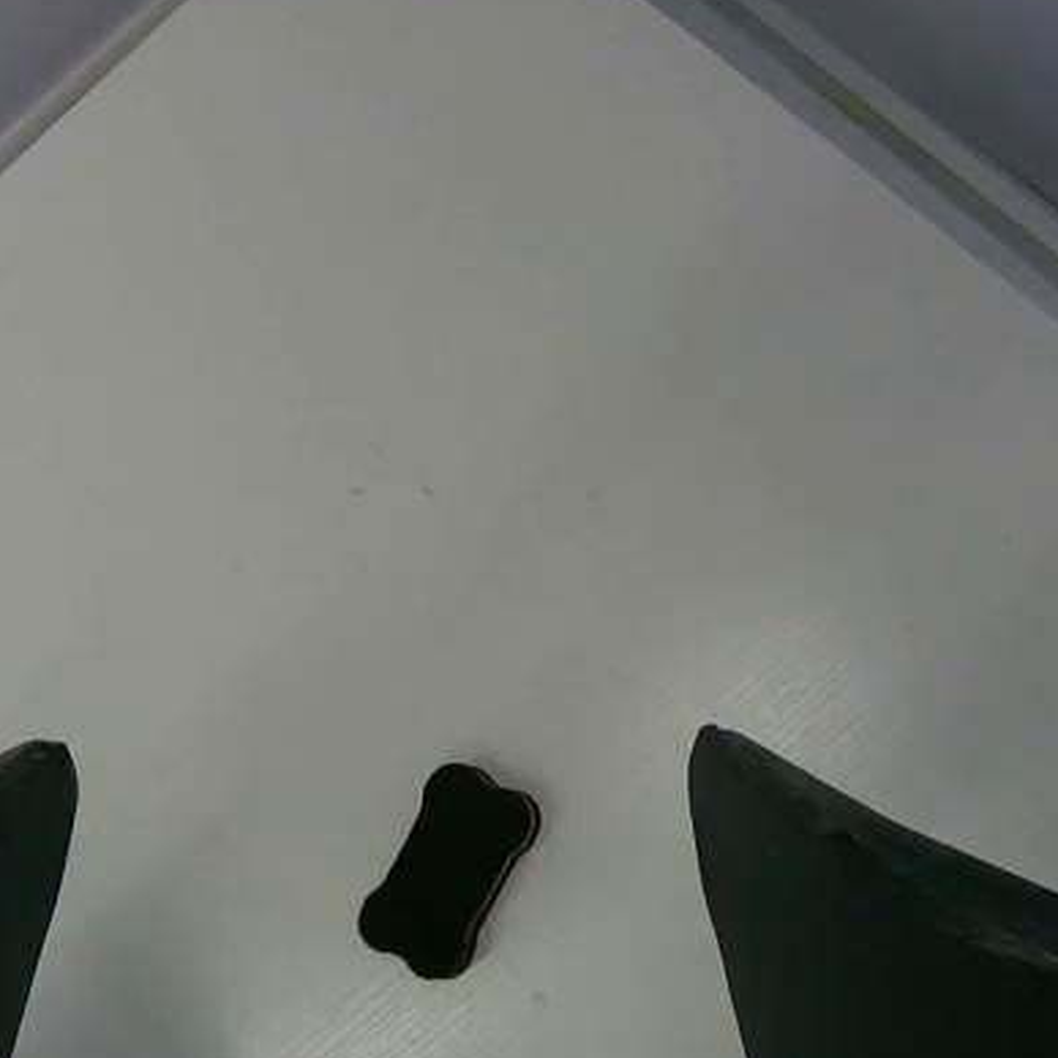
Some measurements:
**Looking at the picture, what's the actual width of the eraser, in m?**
0.037

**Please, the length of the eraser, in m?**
0.068

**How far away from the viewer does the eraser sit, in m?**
0.367

